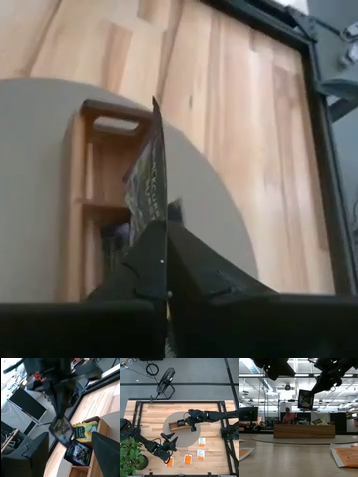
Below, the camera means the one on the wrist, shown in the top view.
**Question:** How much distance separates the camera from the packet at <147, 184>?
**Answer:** The camera is 13.6cm from the packet at <147, 184>.

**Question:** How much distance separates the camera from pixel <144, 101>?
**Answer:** The camera is 36.8cm from pixel <144, 101>.

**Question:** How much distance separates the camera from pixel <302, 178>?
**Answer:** The camera is 44.8cm from pixel <302, 178>.

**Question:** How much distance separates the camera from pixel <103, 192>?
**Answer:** The camera is 28.9cm from pixel <103, 192>.

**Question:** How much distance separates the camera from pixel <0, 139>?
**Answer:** The camera is 26.6cm from pixel <0, 139>.

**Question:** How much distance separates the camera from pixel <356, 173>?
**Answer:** The camera is 205.6cm from pixel <356, 173>.

